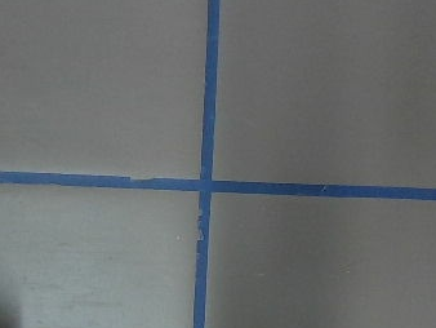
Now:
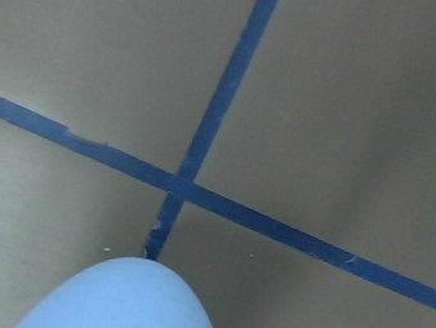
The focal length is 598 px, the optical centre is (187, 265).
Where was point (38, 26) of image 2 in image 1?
[95, 128]
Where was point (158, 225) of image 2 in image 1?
[201, 212]
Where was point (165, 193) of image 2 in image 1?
[198, 192]
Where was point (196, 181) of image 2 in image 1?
[213, 178]
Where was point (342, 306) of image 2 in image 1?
[331, 218]
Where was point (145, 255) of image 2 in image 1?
[200, 233]
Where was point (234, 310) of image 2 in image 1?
[266, 246]
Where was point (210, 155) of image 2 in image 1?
[216, 160]
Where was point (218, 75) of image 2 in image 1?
[202, 114]
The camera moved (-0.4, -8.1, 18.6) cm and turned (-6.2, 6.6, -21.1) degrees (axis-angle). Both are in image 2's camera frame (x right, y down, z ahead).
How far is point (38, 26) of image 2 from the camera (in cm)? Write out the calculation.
Match in image 1: (95, 128)
Lens distortion: small
Without the rotation = (95, 128) rotated by (6.2, -6.6, 21.1) degrees = (91, 17)
Disparity in x = 91 - 38 = 53 px
Pixels from centre = 91 - 187 = -96 px
Depth = (focal length * move right - pixels from centre * move ahead) / disparity = (598 * (-0.4) - (-96) * 18.6) / 53 = (-239.2 - (-1785.6)) / 53 = 1546.4 / 53 = 29.2 cm
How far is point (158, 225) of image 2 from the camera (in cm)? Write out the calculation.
Match in image 1: (201, 212)
Lens distortion: small
Without the rotation = (201, 212) rotated by (6.2, -6.6, 21.1) degrees = (164, 143)
Disparity in y = 143 - 225 = -82 px
Pixels from centre = 143 - 265 = -122 px
Depth = (focal length * move down - pixels from centre * move ahead) / disparity = (598 * (-8.1) - (-122) * 18.6) / (-82) = (-4843.8 - (-2269.2)) / (-82) = -2574.6 / (-82) = 31.4 cm
